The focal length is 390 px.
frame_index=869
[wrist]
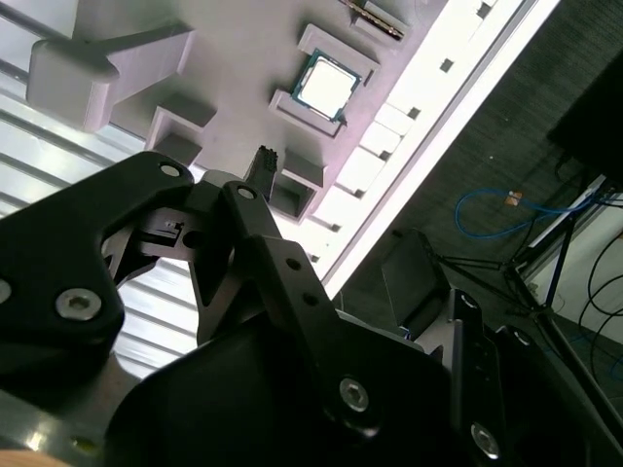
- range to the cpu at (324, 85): 26.9 cm
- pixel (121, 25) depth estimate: 26.5 cm
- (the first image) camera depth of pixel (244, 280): 9.3 cm
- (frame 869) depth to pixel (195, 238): 11.1 cm
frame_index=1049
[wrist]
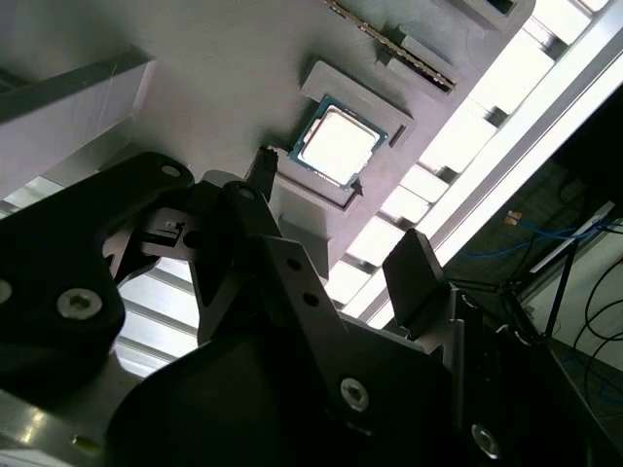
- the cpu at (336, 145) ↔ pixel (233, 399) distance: 15.2 cm
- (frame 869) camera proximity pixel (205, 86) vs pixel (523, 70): Pixel (205, 86)
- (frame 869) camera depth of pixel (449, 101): 29.4 cm
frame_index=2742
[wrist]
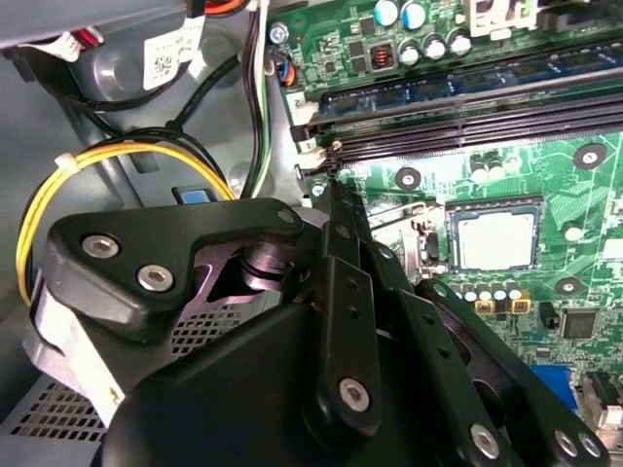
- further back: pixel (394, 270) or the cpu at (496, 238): The cpu at (496, 238)
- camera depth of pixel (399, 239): 19.3 cm
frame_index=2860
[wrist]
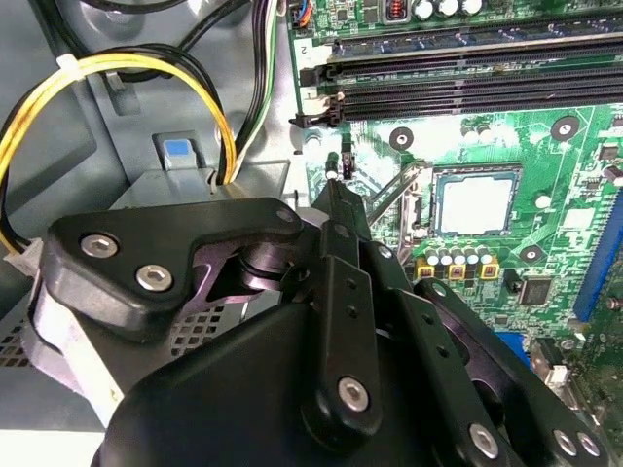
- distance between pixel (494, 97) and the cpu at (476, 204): 5.4 cm
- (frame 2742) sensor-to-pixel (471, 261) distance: 19.7 cm
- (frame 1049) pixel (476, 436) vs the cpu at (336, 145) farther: The cpu at (336, 145)
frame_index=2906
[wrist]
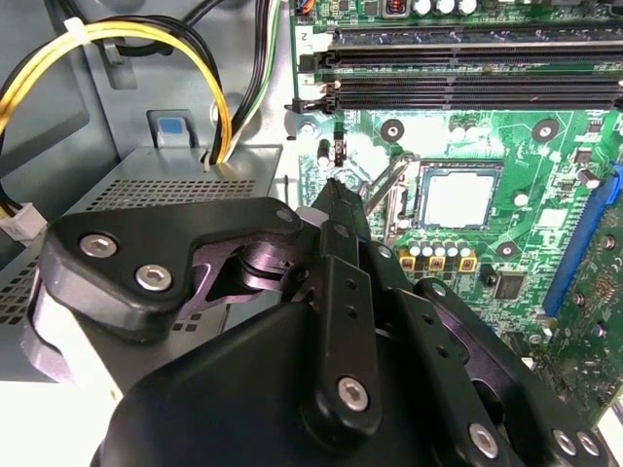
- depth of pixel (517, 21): 16.4 cm
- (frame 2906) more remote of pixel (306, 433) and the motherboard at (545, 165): The motherboard at (545, 165)
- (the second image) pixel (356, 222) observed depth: 23.6 cm
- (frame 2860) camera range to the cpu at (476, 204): 19.9 cm
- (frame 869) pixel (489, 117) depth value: 112.9 cm
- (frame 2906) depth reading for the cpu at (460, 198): 20.9 cm
